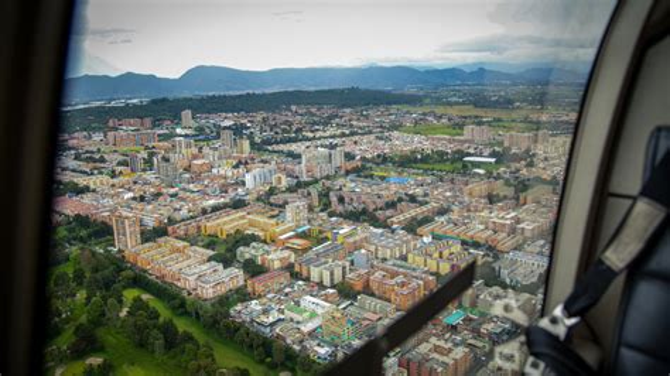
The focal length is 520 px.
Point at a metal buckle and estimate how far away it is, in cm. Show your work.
Location: (559, 322)
Opposite edges: (537, 325), (580, 318)
Size in the image = √((580 - 537)² + (325 - 318)²) = 44 px
Physical size ≈ 7.0 cm
Distance = focal length · physical size / size in the image = 520 · 7.0 / 44 = 82.7 cm
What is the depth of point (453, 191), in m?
1.020
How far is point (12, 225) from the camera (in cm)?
50.3
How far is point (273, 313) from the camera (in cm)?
76.6
